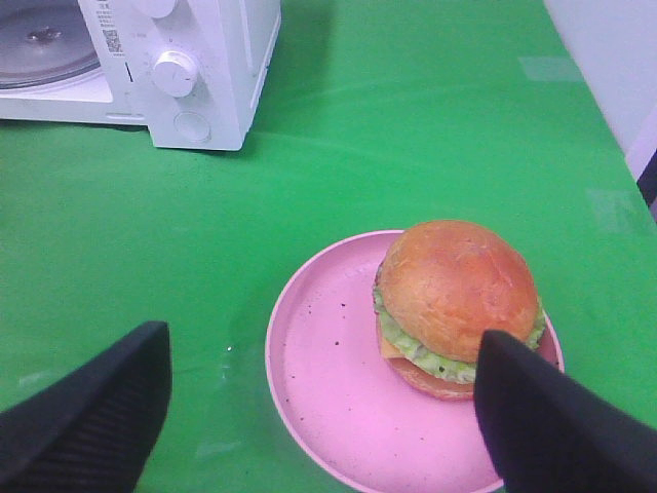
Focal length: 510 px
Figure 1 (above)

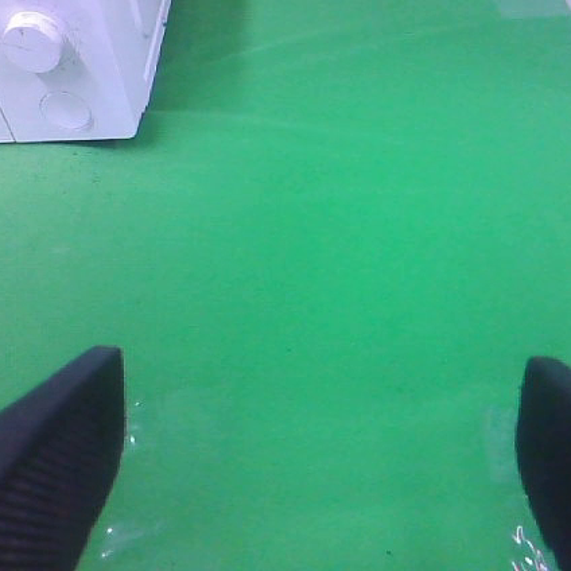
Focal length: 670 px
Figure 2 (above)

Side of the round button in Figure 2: left.
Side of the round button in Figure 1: left.
